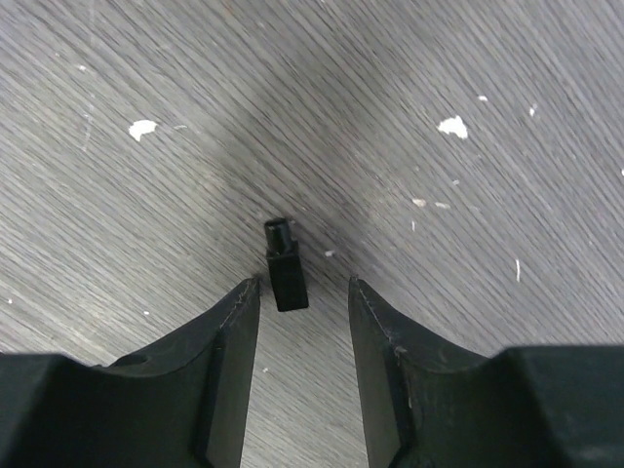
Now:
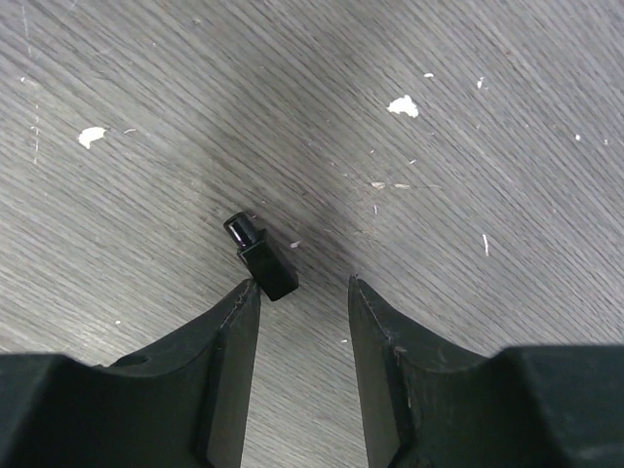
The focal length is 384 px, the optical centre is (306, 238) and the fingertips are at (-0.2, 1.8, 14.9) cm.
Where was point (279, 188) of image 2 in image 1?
[321, 196]
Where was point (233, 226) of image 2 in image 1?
[273, 231]
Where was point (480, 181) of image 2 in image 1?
[520, 207]
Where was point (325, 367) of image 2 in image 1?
[344, 375]
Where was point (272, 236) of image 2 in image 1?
[307, 243]
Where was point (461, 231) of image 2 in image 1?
[495, 255]
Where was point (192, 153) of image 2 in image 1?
[239, 154]
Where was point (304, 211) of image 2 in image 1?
[343, 221]
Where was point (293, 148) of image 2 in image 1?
[340, 159]
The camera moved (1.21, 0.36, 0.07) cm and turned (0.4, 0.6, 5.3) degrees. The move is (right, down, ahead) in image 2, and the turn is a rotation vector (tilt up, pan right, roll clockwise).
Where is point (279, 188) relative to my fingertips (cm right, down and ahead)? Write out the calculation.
Match in image 1: (321, 196)
Lens distortion: small
Without the rotation = (321, 196) rotated by (-0.4, -0.6, -5.3) degrees = (313, 198)
Disparity in x = 313 - 279 = 34 px
Pixels from centre = 313 - 306 = 7 px
Depth = (focal length · move right - pixels from centre · move ahead) / disparity = (384 · 1.21 - 7 · 0.07) / 34 = (464.64 - 0.49) / 34 = 464.15 / 34 = 13.7 cm
Right of the camera = (x - centre x) · depth / focal length = (279 - 306) · 13.7 / 384 = -1.0 cm
Down from the camera = (y - centre y) · depth / focal length = (188 - 238) · 13.7 / 384 = -1.8 cm
Offset = (right, down, depth) - fingertips = (-1.0, -1.8, 13.7) - (-0.2, 1.8, 14.9) = (-0.8, -3.6, -1.2) cm
Between the fingers? no
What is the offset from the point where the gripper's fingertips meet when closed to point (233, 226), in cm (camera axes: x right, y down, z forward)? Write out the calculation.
Match in image 1: (273, 231)
Lens distortion: small
Without the rotation = (273, 231) rotated by (-0.4, -0.6, -5.3) degrees = (269, 237)
Disparity in x = 269 - 233 = 36 px
Pixels from centre = 269 - 306 = -37 px
Depth = (focal length · move right - pixels from centre · move ahead) / disparity = (384 · 1.21 - (-37) · 0.07) / 36 = (464.64 - (-2.59)) / 36 = 467.23 / 36 = 13.0 cm
Right of the camera = (x - centre x) · depth / focal length = (233 - 306) · 13.0 / 384 = -2.5 cm
Down from the camera = (y - centre y) · depth / focal length = (226 - 238) · 13.0 / 384 = -0.4 cm
Offset = (right, down, depth) - fingertips = (-2.5, -0.4, 13.0) - (-0.2, 1.8, 14.9) = (-2.3, -2.2, -1.9) cm
Between the fingers? no
